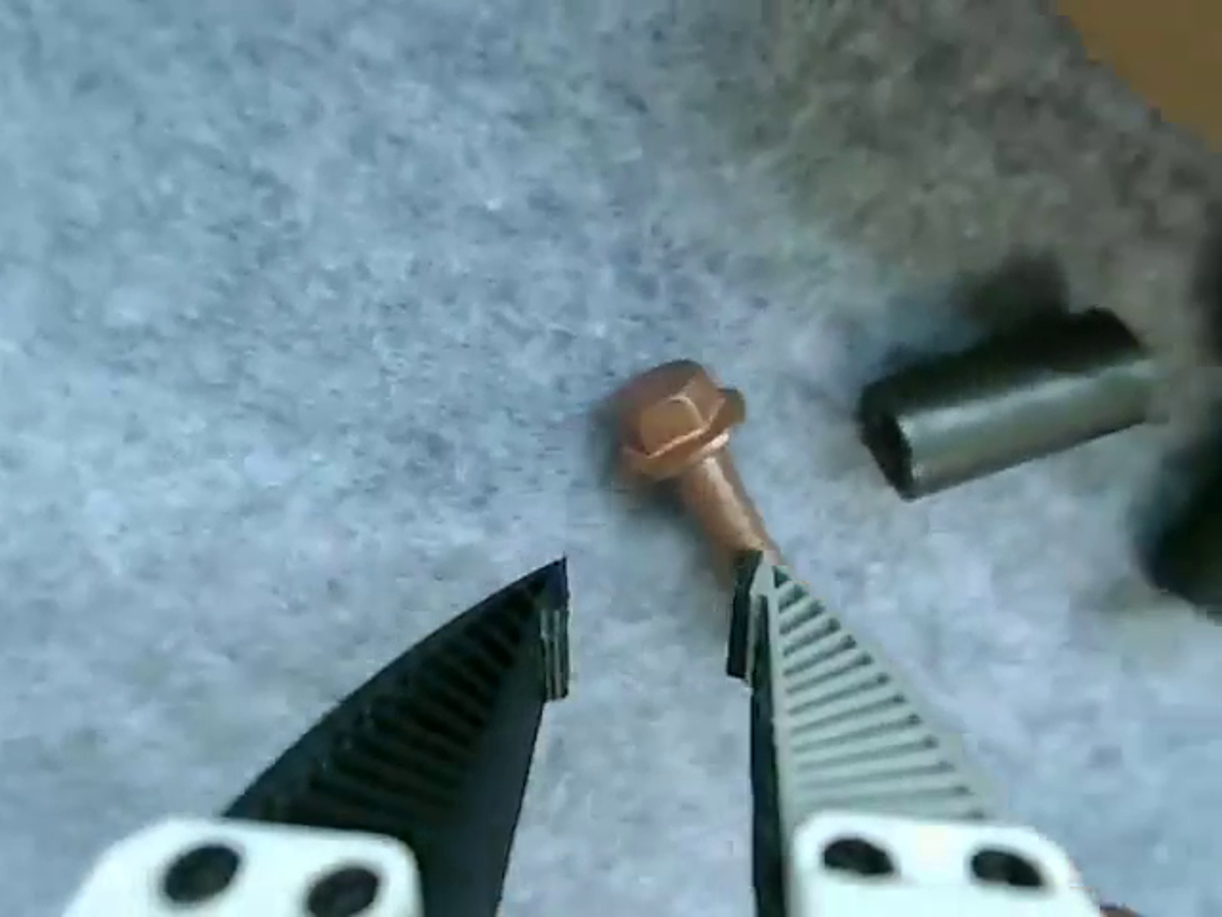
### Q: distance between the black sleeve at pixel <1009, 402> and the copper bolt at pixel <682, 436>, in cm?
4.6 cm

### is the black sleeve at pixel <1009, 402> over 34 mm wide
no

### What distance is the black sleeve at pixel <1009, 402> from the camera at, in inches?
4.8 in

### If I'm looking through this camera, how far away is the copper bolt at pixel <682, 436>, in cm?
12.4 cm

